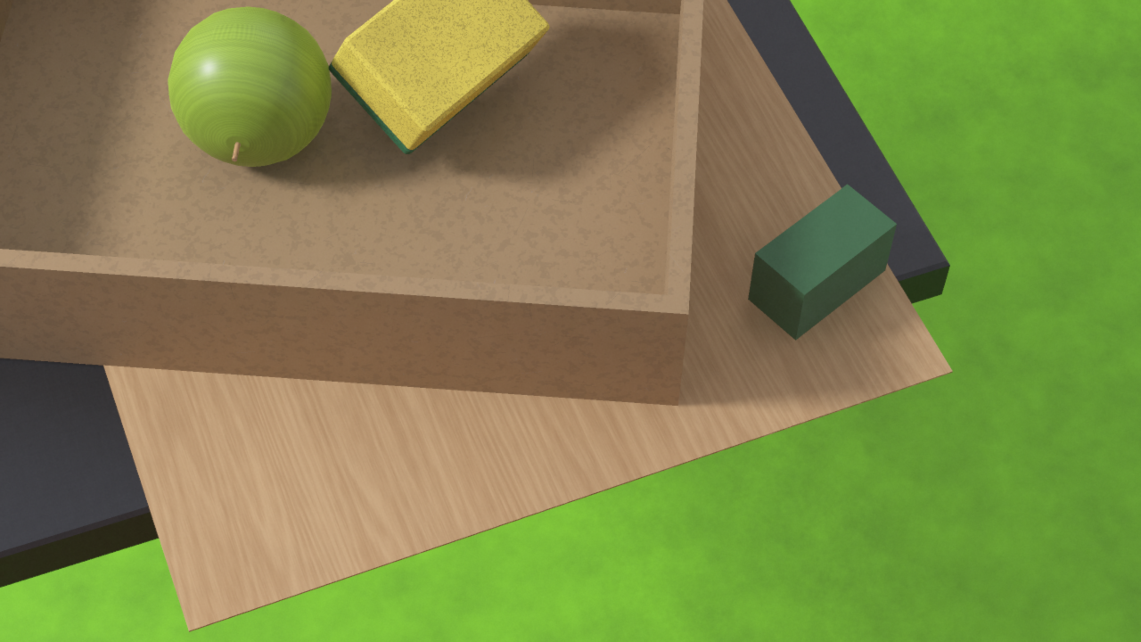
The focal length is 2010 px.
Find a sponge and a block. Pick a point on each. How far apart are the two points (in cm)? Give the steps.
Sponge: pixel (432, 60), depth ~ 98.3 cm
Block: pixel (821, 261), depth ~ 95.1 cm
Difference across the image ~ 21.1 cm
Depth difference = 98.3 - 95.1 = 3.2 cm
Total distance = sqrt(difference across the image**2 + depth difference**2) = sqrt(21.1**2 + 3.2**2) = 21.3 cm
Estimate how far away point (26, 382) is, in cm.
95.1
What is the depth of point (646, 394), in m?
0.942
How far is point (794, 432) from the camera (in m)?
2.047
